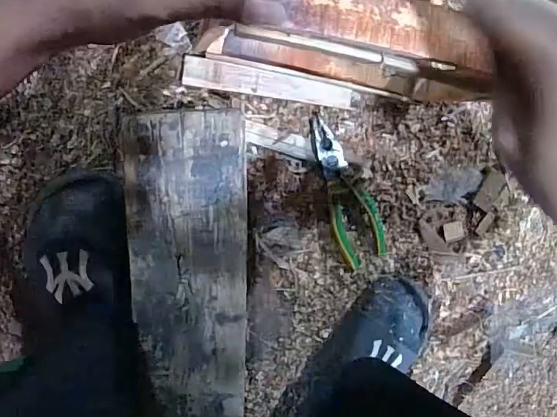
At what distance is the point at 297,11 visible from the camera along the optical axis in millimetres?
239

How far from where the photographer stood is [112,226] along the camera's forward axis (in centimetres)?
46.6

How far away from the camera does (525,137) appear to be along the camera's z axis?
0.656ft

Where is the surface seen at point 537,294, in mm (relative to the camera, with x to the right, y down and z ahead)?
(371, 128, 614)

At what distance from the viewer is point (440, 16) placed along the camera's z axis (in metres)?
0.251

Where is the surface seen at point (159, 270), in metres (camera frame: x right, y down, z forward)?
(-0.113, 0.061, 0.456)

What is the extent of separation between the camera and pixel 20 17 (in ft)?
0.668

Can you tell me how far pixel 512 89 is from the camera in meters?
0.197

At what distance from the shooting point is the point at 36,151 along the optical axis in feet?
1.482

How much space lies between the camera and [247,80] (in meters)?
0.479

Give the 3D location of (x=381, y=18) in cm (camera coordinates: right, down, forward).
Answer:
(5.9, -10.2, 24.8)

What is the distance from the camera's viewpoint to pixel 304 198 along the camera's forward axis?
53.0 cm
